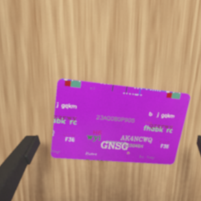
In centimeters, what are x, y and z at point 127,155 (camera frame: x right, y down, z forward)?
(1.9, 3.7, 15.9)

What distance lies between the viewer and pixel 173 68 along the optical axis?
0.14 m

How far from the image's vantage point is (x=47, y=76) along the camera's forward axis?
0.14 metres

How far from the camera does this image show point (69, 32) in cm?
13.1

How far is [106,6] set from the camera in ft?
0.42

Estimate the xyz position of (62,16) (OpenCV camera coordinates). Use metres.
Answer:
(-0.020, -0.047, 0.128)

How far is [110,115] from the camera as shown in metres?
0.15

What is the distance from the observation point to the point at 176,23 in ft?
0.43

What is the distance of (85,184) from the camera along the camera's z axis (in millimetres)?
167

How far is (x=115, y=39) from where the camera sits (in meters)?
0.13

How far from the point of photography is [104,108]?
14.7 centimetres
